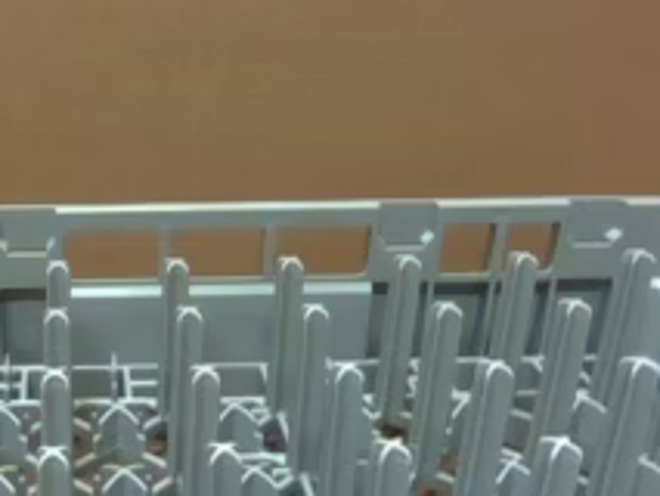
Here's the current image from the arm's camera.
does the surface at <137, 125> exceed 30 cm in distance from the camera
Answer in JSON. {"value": true}
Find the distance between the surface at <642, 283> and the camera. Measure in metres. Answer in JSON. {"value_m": 0.55}
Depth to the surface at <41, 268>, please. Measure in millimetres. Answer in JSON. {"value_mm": 483}
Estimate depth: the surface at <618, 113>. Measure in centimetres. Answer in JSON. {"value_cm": 63}
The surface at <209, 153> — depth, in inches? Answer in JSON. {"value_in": 23}
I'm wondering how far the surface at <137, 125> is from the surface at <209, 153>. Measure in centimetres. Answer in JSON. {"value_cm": 4}
